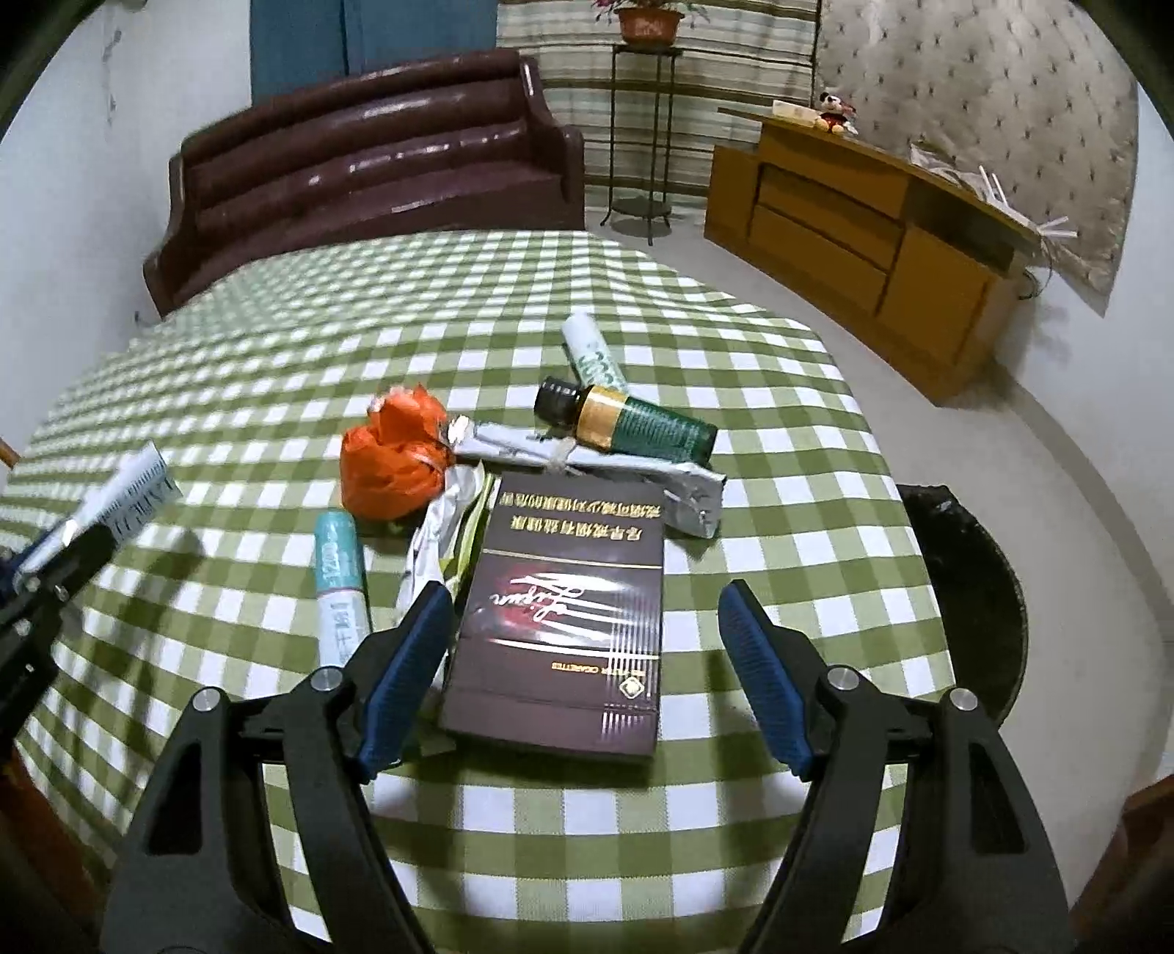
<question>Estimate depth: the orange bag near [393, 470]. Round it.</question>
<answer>about 5 inches</answer>
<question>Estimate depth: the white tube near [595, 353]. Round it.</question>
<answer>about 8 inches</answer>
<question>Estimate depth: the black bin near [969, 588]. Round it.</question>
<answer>about 11 inches</answer>
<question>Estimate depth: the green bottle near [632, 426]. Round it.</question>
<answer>about 6 inches</answer>
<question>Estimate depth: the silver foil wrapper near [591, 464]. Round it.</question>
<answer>about 6 inches</answer>
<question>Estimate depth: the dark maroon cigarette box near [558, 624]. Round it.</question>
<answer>about 4 inches</answer>
